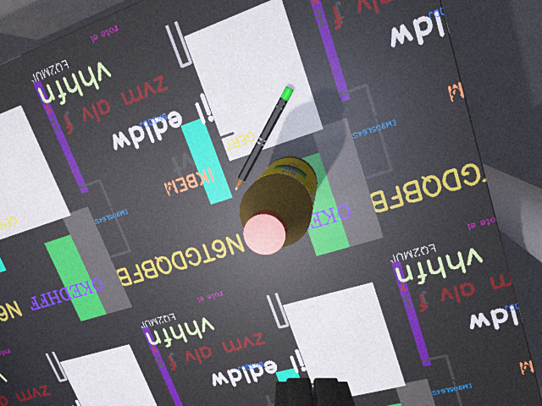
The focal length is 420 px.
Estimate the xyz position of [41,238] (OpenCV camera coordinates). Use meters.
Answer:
(-0.299, 0.046, 0.545)

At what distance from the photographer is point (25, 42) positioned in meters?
1.214

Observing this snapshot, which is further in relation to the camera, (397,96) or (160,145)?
(160,145)

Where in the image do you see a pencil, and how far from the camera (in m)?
(264, 135), 0.463 m

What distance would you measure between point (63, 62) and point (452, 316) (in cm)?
54.1

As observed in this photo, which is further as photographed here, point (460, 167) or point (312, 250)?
point (312, 250)

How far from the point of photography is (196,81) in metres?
0.469

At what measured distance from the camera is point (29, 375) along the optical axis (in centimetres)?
60.3

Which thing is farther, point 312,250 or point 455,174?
point 312,250

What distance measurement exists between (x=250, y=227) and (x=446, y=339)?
0.335m

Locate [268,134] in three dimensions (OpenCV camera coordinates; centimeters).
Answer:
(-0.3, -7.5, 46.4)

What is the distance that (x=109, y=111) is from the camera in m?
0.491

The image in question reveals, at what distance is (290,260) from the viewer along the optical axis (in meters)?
0.504

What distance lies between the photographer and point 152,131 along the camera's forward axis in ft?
1.607

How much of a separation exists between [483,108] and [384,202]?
2.567ft

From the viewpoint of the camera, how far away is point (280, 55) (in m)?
0.449

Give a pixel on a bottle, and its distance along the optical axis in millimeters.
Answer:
[279,205], 318 millimeters

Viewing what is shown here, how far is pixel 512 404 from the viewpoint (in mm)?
508

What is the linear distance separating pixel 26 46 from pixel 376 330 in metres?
1.252
